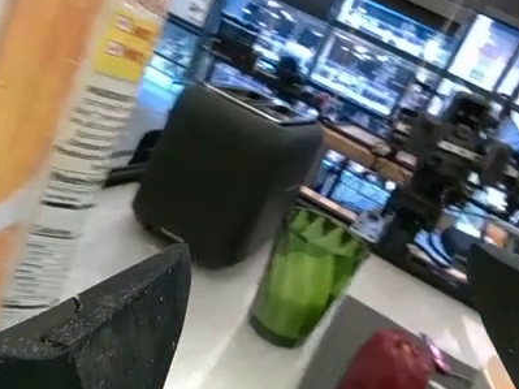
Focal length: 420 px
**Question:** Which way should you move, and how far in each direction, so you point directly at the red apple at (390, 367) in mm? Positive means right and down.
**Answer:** 64, 182

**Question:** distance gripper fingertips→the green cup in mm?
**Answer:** 263

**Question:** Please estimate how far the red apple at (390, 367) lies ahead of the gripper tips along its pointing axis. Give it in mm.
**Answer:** 160

